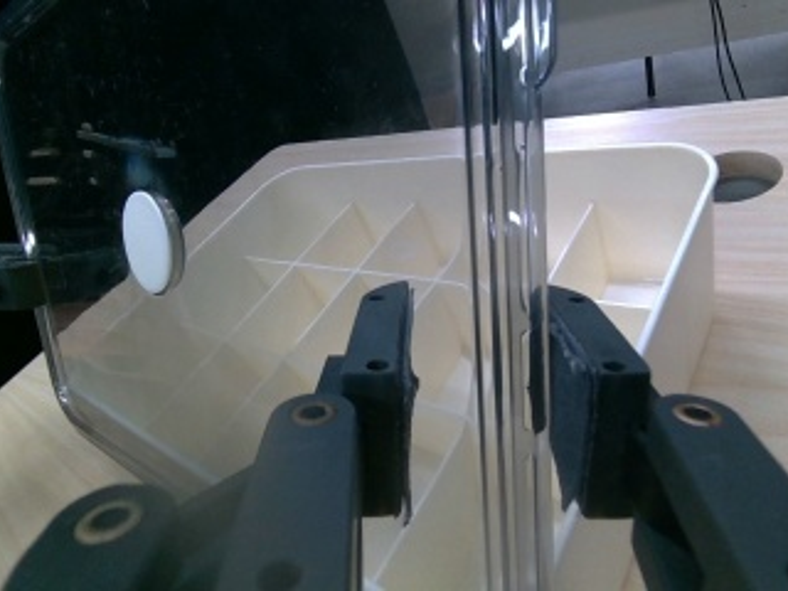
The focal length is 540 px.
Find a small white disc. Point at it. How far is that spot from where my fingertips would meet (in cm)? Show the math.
Where the fingertips would meet: pixel (467, 326), depth ≈ 11.2 cm
Small white disc: pixel (151, 232), depth ≈ 21.4 cm
Forward = object depth - fingertip depth = 21.4 - 11.2 = 10.2 cm
Right of the fingertips ≈ -11.9 cm
Down from the fingertips ≈ -3.1 cm
Distance = sqrt(forward^2 + right^2 + down^2) = sqrt(10.2^2 + (-11.9)^2 + (-3.1)^2) = 16.0 cm
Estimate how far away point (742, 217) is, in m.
0.280
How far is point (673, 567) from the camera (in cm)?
6.4
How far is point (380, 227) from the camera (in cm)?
14.2
